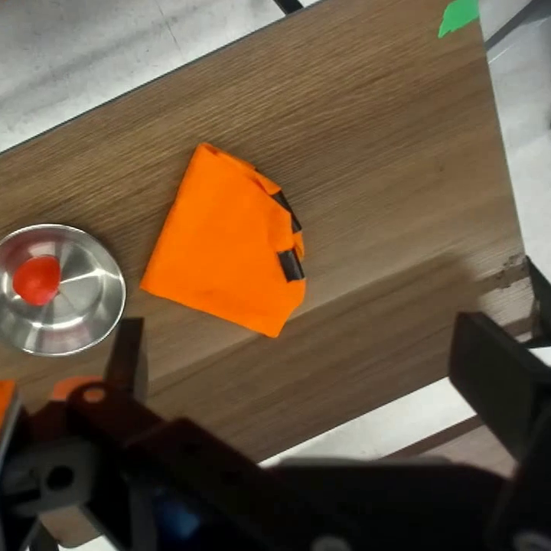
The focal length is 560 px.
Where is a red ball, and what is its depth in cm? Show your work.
Position in the image: (38, 280)
Edge pixels: (36, 256), (36, 305)
Span in pixels = 305 - 256 = 49 px
Actual span ~ 4.7 cm
Depth = focal length * actual span / span in pixels = 560 * 4.7 / 49 = 53.7 cm
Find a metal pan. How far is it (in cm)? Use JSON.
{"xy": [94, 306], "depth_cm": 57.1}
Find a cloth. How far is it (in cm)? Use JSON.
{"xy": [224, 246], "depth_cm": 56.4}
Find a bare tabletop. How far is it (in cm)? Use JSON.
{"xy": [383, 153], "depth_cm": 56.0}
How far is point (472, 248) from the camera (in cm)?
61.9
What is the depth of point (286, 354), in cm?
63.6
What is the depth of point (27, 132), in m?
1.131
